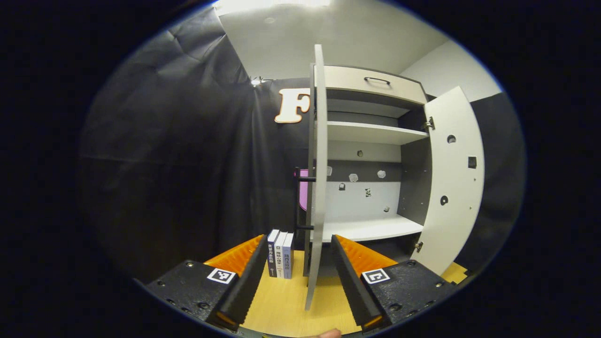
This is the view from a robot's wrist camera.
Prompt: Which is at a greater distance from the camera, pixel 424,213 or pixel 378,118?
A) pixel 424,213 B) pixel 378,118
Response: B)

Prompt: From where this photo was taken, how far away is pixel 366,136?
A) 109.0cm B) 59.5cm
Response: B)

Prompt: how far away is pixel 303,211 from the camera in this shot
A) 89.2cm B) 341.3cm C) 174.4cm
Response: A)

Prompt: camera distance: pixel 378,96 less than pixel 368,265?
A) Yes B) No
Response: B)

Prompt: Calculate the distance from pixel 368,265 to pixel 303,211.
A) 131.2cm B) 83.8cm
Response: B)

